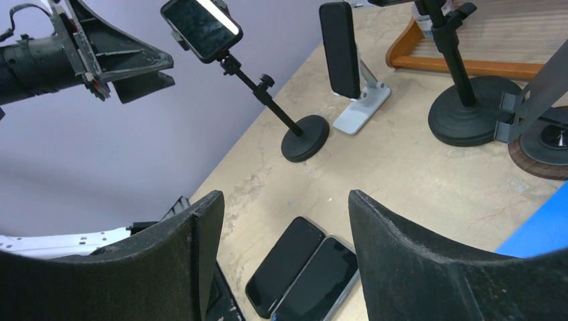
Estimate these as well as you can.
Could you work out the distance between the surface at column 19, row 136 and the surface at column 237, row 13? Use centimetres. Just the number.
54.6
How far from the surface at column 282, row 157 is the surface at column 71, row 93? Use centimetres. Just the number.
46.6
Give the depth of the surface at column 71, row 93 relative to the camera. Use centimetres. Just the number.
60.8
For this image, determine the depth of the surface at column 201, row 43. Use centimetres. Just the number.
41.5
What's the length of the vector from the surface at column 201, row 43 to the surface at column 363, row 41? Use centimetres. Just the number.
41.6
